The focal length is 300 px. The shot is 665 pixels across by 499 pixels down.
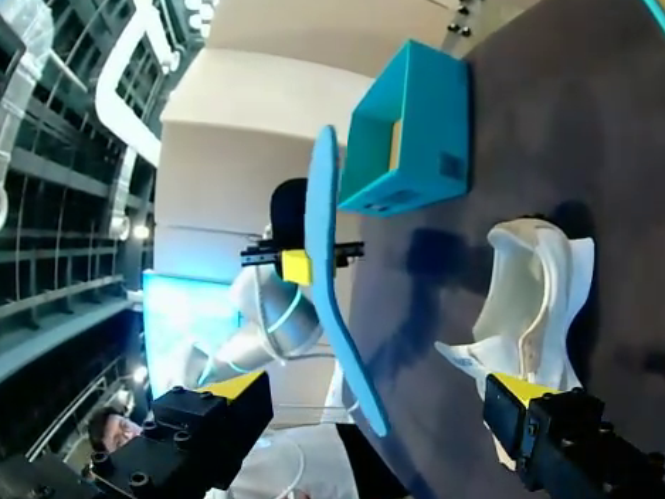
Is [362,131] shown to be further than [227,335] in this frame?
No

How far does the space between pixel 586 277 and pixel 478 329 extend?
13.5cm

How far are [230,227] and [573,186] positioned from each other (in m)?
1.93

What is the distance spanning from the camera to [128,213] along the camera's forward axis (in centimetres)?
604.0

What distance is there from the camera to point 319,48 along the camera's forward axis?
1863mm

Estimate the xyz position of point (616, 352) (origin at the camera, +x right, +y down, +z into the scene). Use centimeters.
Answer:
(27.7, 10.0, 18.2)

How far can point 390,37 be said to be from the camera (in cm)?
184.4

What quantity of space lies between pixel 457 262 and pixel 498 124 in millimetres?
253

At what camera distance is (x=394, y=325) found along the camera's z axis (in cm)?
68.1

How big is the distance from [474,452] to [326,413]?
2.12 meters

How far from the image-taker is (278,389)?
2.10m

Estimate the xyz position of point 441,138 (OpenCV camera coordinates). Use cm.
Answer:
(18.1, -19.5, 46.4)

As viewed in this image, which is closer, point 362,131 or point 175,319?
point 362,131

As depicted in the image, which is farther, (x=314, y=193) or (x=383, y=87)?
(x=383, y=87)

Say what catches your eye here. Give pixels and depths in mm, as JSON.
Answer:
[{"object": "insole", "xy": [321, 224], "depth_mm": 203}, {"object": "shoe", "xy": [529, 288], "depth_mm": 282}]

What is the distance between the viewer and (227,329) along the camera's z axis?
1.70 m

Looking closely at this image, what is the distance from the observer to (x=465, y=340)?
429 mm

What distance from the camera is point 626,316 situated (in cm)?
17.9
